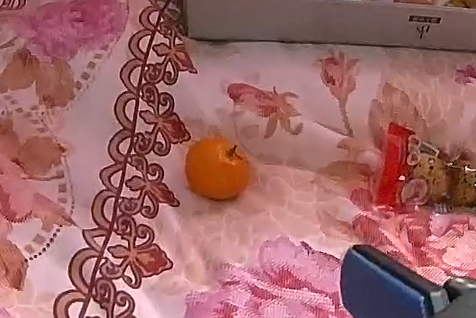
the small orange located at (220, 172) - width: 3.8 cm
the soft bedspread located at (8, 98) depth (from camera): 38.6 cm
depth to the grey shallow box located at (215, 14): 39.4 cm
